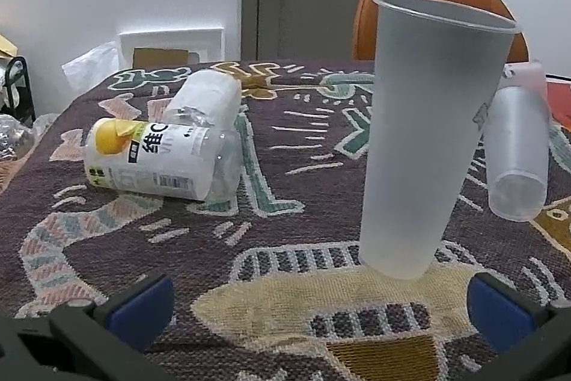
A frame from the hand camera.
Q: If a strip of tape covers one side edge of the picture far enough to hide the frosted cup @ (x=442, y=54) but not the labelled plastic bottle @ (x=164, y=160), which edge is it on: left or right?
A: right
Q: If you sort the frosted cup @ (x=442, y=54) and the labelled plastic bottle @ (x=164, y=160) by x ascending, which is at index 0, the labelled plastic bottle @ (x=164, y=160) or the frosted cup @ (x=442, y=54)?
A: the labelled plastic bottle
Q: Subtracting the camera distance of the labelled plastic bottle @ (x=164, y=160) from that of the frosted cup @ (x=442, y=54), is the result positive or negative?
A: negative
